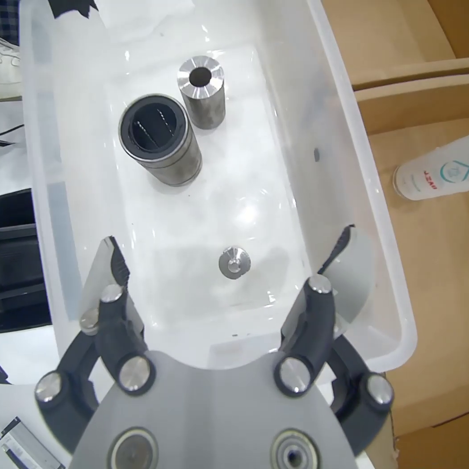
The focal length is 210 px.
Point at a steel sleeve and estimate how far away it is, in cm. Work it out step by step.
Position in the image: (202, 90)
Opposite edges: (181, 93), (224, 91)
Size in pixels = √((224 − 181)² + (93 − 91)²) = 43 px
True size ≈ 3.5 cm
Distance from the camera = focal length × true size / size in pixels = 210 × 3.5 / 43 = 17.1 cm
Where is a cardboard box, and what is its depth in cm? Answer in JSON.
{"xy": [438, 267], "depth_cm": 19.9}
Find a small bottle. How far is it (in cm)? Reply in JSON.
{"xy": [454, 170], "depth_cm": 14.1}
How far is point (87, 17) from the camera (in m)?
0.15
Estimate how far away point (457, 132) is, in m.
0.20
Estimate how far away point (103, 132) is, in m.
0.22
